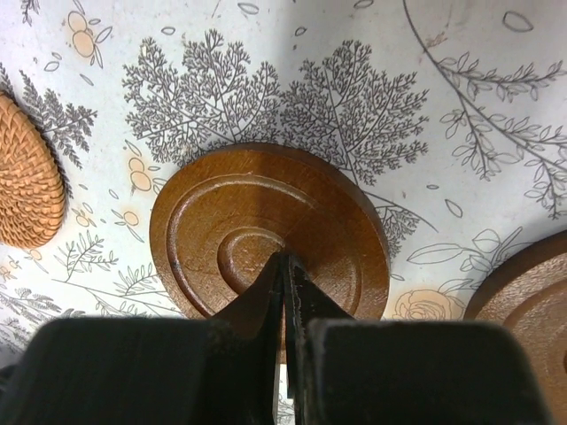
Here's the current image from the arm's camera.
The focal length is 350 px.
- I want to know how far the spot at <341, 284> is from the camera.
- 14.3 centimetres
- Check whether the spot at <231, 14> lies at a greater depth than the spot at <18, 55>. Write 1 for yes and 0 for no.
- 0
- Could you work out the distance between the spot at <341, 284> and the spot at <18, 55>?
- 17.2 centimetres
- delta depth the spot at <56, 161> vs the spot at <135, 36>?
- 4.1 centimetres
